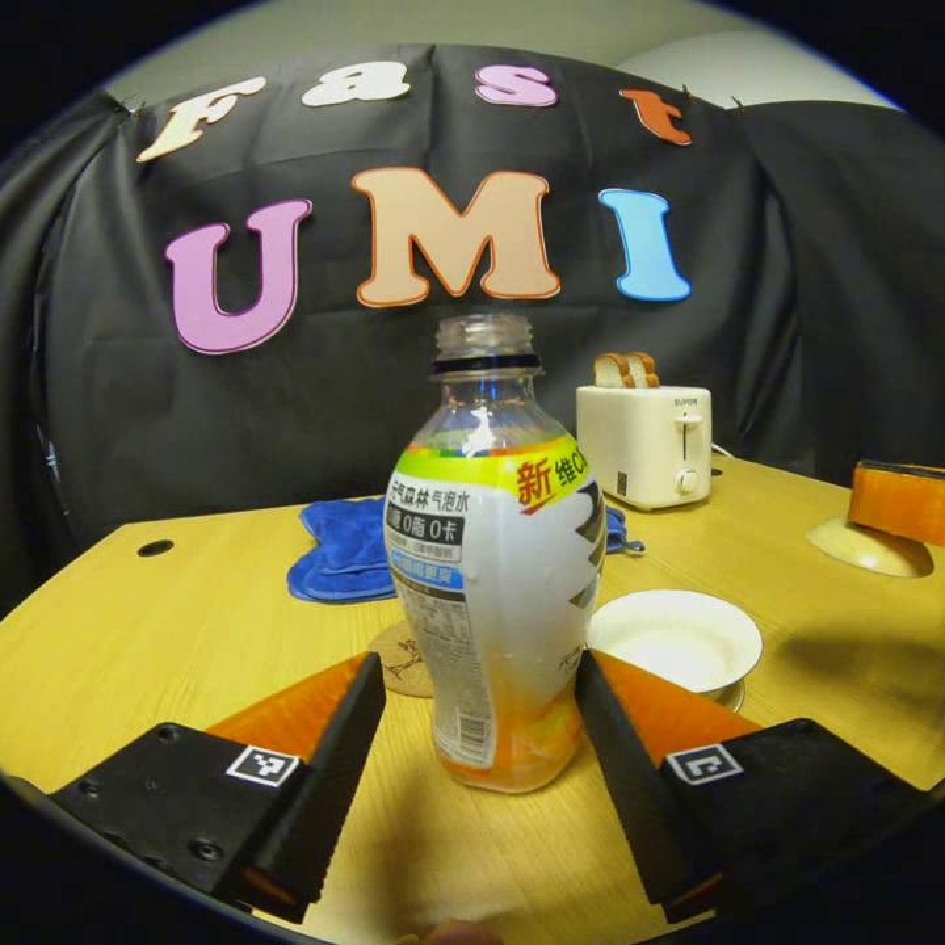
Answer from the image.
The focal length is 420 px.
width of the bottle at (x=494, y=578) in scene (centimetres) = 5.7
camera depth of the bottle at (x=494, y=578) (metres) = 0.093
